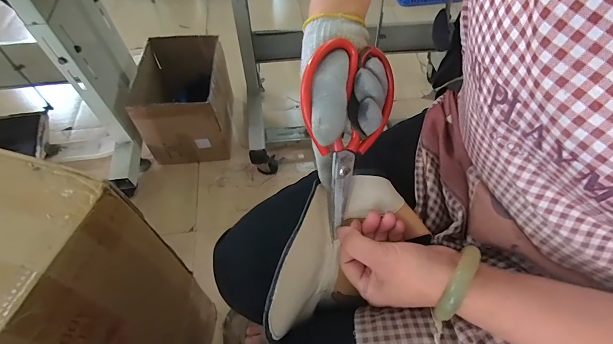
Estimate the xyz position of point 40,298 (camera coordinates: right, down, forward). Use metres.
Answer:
(-0.275, 0.131, 0.336)

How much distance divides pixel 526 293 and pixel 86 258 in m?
0.448

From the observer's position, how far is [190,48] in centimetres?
116.3

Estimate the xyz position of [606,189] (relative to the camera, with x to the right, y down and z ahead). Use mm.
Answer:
(155, 9, 167)

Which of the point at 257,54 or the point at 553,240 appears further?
the point at 257,54

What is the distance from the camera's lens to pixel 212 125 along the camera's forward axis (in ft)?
3.387

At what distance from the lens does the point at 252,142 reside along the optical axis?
104.0cm

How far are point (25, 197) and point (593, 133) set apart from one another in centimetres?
52.7

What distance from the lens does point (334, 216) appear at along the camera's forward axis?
0.319m

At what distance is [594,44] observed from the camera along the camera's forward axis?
0.149 meters

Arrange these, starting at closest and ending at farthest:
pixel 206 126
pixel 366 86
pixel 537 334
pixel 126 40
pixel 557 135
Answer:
1. pixel 557 135
2. pixel 537 334
3. pixel 366 86
4. pixel 206 126
5. pixel 126 40

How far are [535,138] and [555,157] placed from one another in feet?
0.049

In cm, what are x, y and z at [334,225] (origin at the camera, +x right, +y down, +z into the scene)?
(2.8, 5.4, 32.3)

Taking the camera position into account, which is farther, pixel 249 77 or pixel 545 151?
pixel 249 77

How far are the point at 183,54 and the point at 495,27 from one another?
3.862ft

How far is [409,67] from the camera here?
4.782 ft

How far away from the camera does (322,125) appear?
0.269 meters

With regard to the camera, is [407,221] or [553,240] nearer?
[553,240]

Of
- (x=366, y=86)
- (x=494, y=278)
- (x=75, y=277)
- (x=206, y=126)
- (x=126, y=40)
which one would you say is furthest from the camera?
(x=126, y=40)

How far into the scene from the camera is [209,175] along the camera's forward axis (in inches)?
44.93

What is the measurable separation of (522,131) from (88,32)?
118.7 centimetres

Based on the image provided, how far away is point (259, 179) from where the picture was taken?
3.744 feet

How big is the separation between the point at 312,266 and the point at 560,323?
187mm
